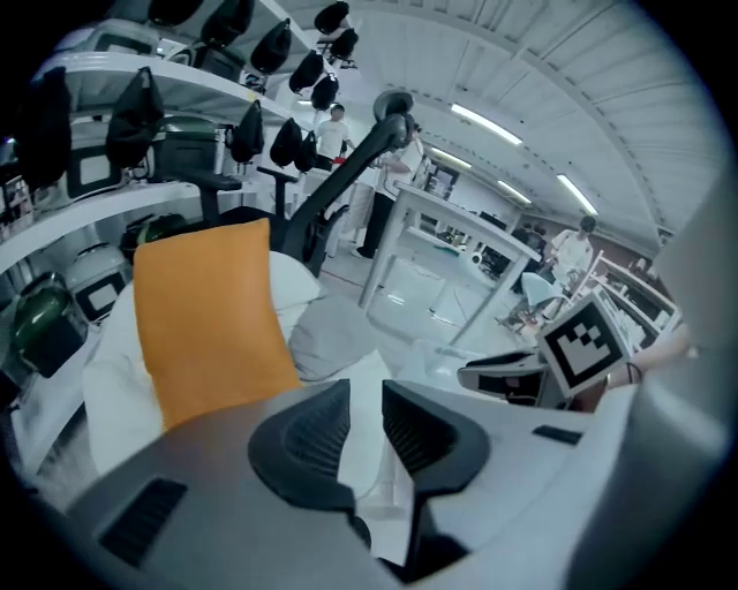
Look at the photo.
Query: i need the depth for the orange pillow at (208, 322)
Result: 11.7 in.
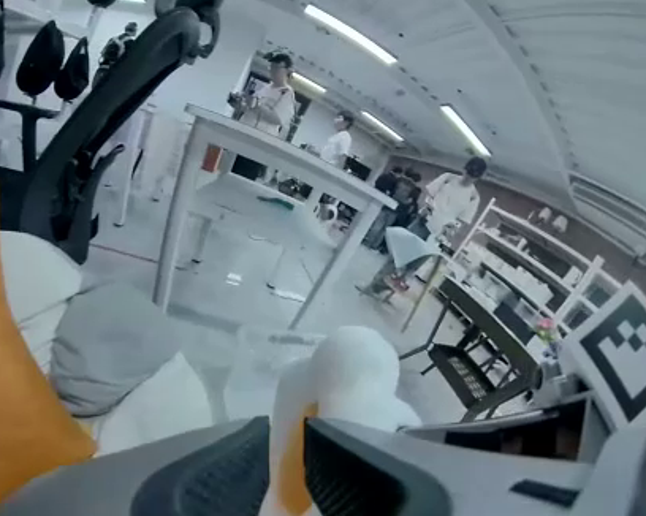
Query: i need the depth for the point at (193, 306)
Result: 39.7 in.
